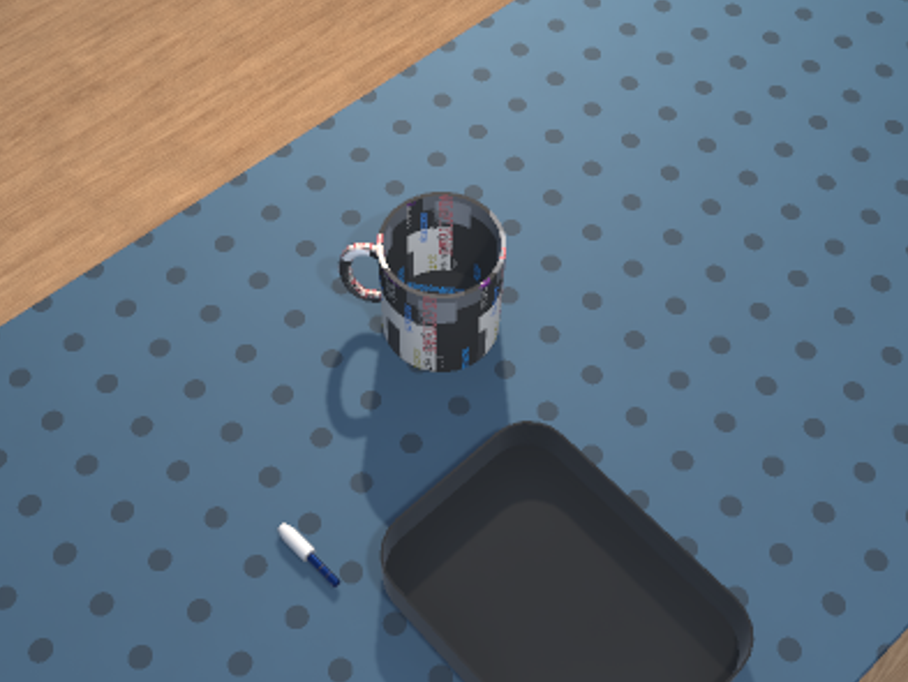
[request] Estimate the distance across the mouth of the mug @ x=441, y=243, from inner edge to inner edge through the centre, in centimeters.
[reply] ~8.7 centimetres.
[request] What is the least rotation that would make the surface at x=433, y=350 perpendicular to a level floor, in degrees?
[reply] ~0 degrees.
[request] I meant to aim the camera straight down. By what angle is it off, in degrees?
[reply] ~30 degrees.
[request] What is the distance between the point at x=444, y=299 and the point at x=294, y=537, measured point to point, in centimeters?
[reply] ~20.0 centimetres.
